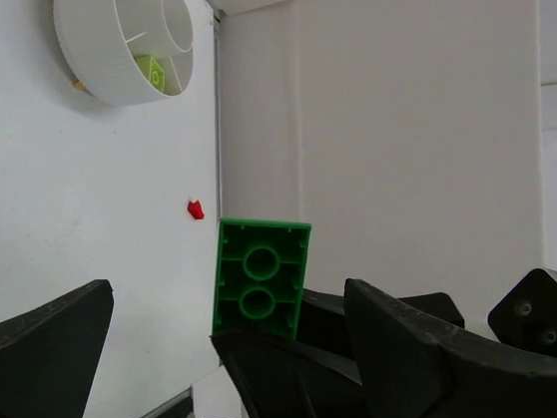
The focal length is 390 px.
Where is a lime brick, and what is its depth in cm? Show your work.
Position in the image: (153, 71)
Opposite edges: (142, 55), (164, 88)
Apparent size = sqrt((164 - 142)^2 + (88 - 55)^2) = 40 px
Actual size: about 4.1 cm
Depth = focal length * actual size / apparent size = 390 * 4.1 / 40 = 40.0 cm
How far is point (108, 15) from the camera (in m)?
0.355
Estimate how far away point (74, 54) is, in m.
0.387
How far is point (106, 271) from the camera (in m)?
0.468
